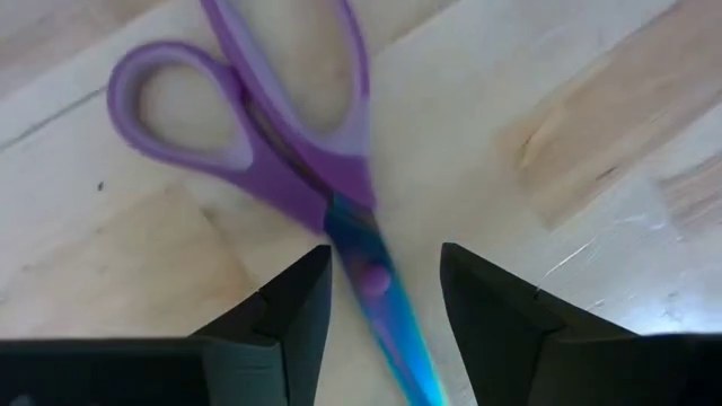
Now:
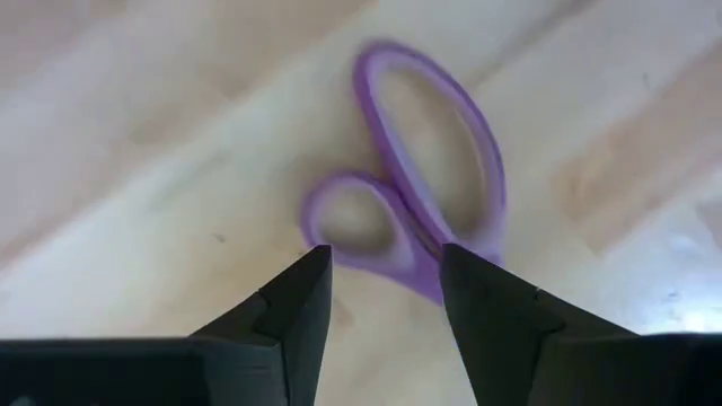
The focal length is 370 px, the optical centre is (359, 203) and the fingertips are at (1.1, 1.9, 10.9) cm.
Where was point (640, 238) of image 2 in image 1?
[595, 213]
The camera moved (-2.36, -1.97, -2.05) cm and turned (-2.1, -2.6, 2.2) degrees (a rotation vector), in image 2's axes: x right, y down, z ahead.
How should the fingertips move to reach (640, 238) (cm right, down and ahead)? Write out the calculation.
Same point in image 1: (595, 213)
Lens distortion: small
Corrected for the turn = (595, 213) rotated by (2.1, 2.6, -2.2) degrees = (619, 190)
Disparity in y = 190 - 238 = -48 px
Pixels from centre = 190 - 203 = -13 px
Depth = (focal length * move down - pixels from centre * move ahead) / disparity = (370 * (-1.97) - (-13) * (-2.05)) / (-48) = (-728.9 - 26.65) / (-48) = -755.55 / (-48) = 15.7 cm
Right of the camera ≈ 12.1 cm
Down from the camera ≈ 1.5 cm
From the fingertips = (right, down, depth) - fingertips = (12.1, 1.5, 15.7) - (1.1, 1.9, 10.9) = (11.0, -0.4, 4.8) cm
Is that point where the fingertips would close? no
